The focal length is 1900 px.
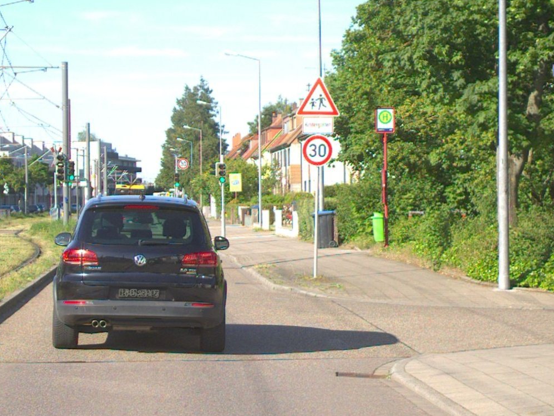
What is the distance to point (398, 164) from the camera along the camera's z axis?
5315 centimetres

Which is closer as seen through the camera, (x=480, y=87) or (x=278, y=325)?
(x=278, y=325)

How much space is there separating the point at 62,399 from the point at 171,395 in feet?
3.28

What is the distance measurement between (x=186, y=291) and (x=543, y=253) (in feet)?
50.7

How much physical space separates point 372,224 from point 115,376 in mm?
36015

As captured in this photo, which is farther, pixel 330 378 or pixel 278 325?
pixel 278 325

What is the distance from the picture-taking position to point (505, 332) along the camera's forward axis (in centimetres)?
2404

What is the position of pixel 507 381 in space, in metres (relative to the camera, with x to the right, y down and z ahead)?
(2.02, 1.51, 16.74)

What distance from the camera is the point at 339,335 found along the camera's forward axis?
23.3m

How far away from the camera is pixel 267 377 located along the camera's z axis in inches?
699

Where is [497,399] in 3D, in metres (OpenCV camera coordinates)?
(1.79, 1.55, 15.48)

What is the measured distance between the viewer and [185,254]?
19.2 m

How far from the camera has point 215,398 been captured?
15611 mm

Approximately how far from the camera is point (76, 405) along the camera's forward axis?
577 inches

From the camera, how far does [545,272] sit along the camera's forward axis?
107 ft

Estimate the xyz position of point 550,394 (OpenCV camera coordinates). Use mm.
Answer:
(2218, 1497, 15467)

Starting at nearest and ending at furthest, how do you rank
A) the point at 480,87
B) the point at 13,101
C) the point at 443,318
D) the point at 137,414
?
1. the point at 137,414
2. the point at 443,318
3. the point at 480,87
4. the point at 13,101

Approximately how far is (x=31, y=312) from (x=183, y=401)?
10989 millimetres

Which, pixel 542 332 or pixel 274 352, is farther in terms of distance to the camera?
pixel 542 332

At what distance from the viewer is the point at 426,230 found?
142ft

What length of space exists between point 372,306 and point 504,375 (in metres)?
11.8

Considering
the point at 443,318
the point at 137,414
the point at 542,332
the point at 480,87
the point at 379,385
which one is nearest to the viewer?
the point at 137,414

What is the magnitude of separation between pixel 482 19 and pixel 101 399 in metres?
19.8
